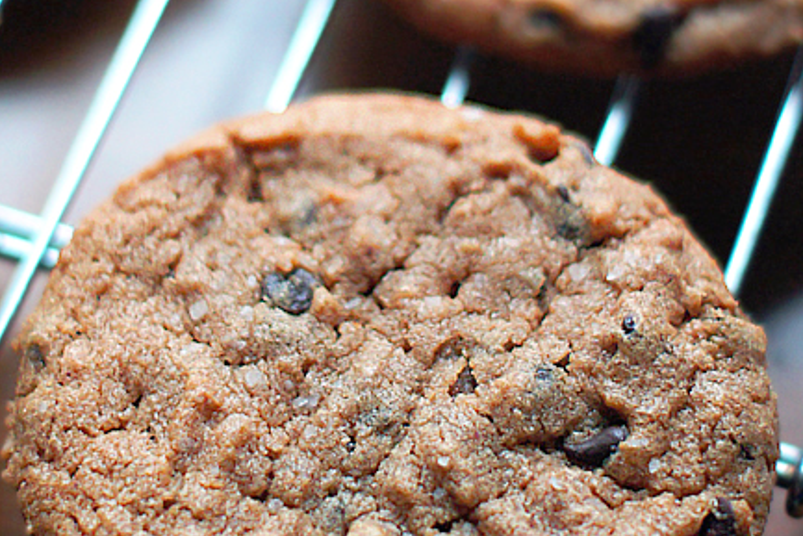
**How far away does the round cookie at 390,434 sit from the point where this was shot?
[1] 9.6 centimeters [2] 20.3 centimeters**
[2]

